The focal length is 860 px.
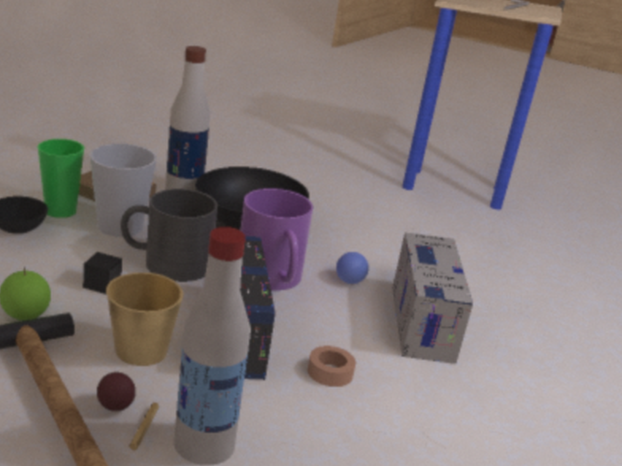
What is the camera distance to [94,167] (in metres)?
1.133

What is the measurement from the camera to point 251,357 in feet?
3.013

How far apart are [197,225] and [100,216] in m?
0.183

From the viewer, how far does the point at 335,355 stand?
3.201ft

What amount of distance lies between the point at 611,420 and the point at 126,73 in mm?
1260

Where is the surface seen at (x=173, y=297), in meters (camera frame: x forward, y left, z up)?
(0.939, 0.152, -0.071)

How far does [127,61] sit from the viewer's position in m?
1.931

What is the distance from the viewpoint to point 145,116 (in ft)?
5.323

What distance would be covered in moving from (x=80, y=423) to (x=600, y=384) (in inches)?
23.54

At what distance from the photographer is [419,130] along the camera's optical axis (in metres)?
1.424

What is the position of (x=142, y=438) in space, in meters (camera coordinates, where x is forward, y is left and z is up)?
(0.811, 0.163, -0.199)

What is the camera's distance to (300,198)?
113.3cm

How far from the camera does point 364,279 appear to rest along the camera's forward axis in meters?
1.172

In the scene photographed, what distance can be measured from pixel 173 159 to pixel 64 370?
0.470 metres

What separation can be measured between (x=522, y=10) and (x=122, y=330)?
0.808 metres

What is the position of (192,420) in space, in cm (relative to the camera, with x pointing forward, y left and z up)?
(78.0, 10.9, -17.3)

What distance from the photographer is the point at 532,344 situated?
3.569 ft
